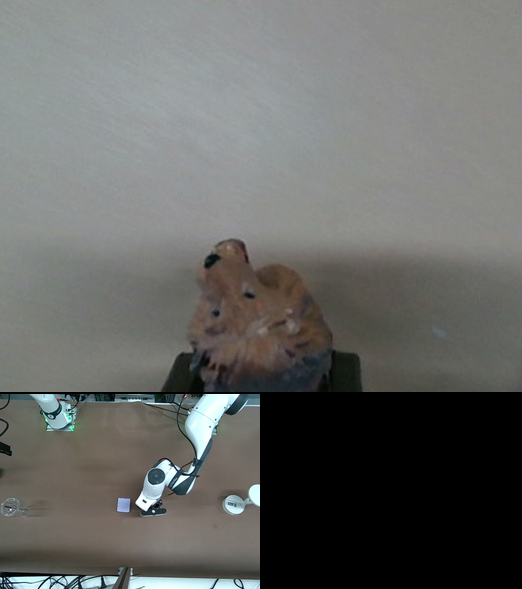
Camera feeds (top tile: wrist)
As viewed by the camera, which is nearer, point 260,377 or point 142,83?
point 260,377

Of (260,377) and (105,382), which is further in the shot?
(105,382)

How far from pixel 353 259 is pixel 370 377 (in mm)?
42

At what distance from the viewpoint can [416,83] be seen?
0.212 m

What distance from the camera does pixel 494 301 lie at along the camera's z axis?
0.698 feet

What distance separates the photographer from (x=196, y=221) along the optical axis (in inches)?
8.57

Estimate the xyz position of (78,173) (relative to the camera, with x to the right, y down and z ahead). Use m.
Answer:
(-0.065, -0.008, 0.219)

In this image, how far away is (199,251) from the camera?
0.218 meters

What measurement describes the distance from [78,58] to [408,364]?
16.1 centimetres

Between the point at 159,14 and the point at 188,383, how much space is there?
13.1 cm

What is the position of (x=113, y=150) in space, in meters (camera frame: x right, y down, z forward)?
(-0.052, -0.017, 0.218)

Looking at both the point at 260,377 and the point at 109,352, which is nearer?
the point at 260,377

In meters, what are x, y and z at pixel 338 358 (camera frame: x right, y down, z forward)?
(0.020, 0.042, 0.159)

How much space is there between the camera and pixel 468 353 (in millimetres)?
214

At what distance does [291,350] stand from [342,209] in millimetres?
91

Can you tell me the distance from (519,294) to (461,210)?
37mm

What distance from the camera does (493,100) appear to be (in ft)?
0.691

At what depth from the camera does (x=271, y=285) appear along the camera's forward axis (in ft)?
0.463

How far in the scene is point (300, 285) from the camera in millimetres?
144

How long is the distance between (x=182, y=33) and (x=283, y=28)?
0.036 metres

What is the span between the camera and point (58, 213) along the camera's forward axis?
220 mm
